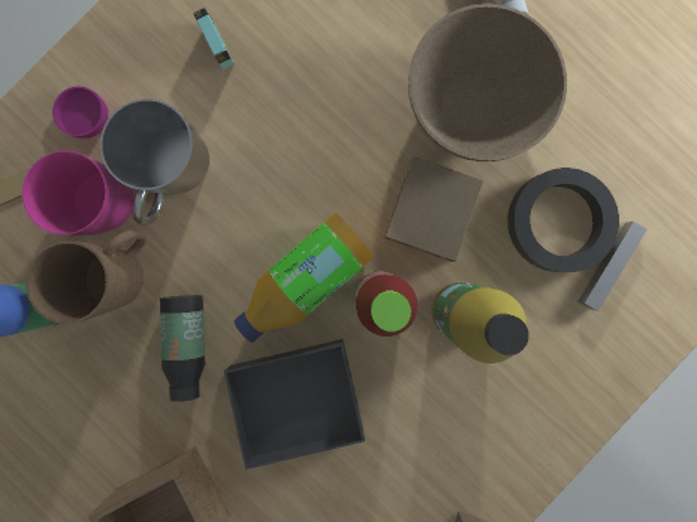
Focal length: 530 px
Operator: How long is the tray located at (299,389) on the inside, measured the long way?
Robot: 4.7 inches
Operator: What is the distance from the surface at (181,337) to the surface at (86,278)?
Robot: 5.3 inches
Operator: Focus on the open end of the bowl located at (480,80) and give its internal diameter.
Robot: 5.7 inches
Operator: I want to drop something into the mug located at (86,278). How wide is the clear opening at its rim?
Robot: 2.7 inches
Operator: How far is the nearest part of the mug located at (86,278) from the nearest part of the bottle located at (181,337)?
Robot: 1.1 inches
